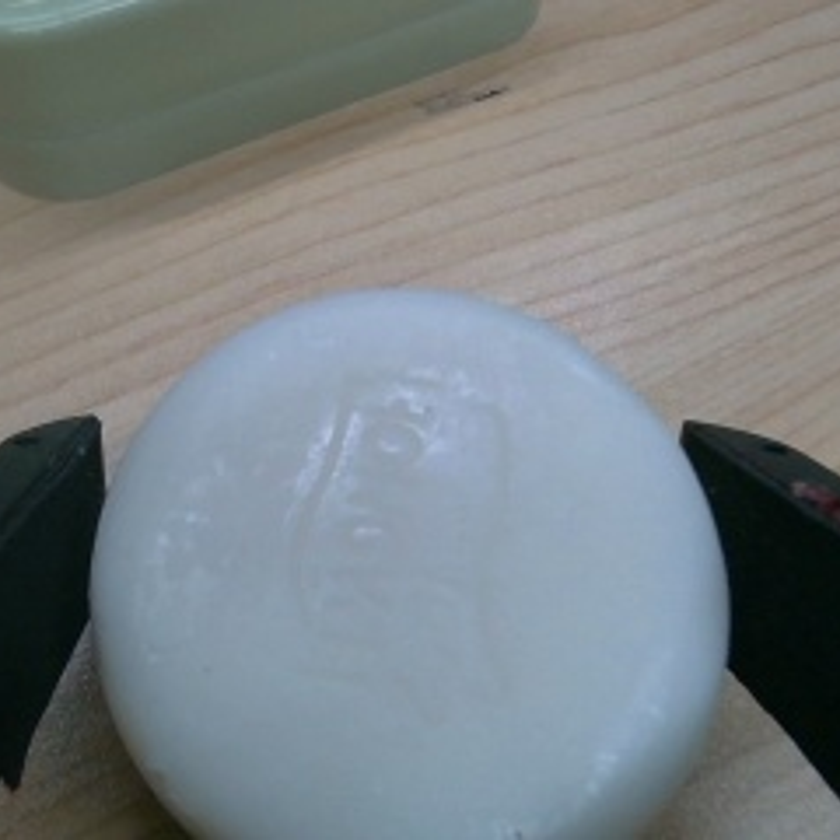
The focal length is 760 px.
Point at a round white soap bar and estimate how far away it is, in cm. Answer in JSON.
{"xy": [411, 600], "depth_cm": 6.5}
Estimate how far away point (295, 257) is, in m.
0.134
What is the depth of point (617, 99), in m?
0.152
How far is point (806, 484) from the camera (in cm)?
7.3
